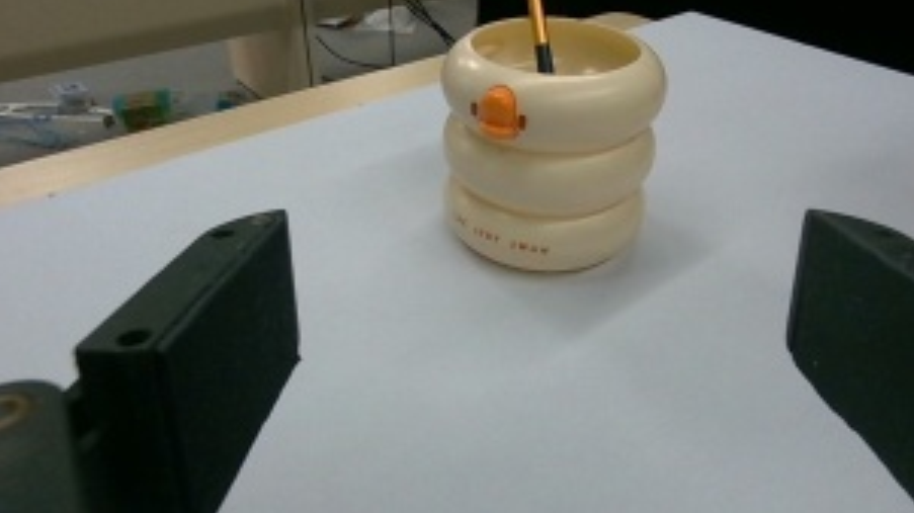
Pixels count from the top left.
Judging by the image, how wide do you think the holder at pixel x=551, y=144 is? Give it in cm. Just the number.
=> 9.6
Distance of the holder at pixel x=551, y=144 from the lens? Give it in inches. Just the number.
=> 10.8
